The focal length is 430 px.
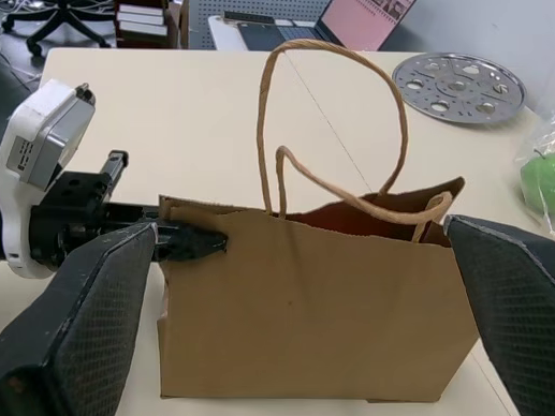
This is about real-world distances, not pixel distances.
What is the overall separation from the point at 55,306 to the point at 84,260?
1.3cm

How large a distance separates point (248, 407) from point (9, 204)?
213mm

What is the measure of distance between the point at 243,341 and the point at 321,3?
1178mm

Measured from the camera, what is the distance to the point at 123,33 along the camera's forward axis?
1232 millimetres

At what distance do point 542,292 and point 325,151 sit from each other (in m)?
0.49

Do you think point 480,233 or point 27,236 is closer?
point 480,233

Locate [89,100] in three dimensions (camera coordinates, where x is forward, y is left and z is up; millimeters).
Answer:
(226, 103, 59)

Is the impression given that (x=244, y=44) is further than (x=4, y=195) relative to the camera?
Yes

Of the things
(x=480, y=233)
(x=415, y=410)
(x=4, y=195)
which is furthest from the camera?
(x=415, y=410)

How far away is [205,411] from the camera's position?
30.8 centimetres

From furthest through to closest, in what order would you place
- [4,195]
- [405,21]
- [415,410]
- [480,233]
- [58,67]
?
[405,21], [58,67], [415,410], [4,195], [480,233]

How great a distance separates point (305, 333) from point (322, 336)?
1.2 cm

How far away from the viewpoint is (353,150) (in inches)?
22.20

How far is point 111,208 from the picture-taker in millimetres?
262

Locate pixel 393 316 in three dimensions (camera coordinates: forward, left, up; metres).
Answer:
(0.273, -0.073, -0.069)

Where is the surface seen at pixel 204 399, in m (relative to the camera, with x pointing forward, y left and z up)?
(0.312, 0.053, -0.140)

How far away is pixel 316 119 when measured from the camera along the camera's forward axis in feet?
1.98

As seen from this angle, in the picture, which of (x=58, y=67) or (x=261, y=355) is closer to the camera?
(x=261, y=355)

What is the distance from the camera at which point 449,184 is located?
25.1 cm

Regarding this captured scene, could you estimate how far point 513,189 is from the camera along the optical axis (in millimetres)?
546

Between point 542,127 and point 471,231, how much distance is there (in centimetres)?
57.9

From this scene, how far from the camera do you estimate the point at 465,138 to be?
24.42 inches

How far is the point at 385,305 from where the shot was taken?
265 mm
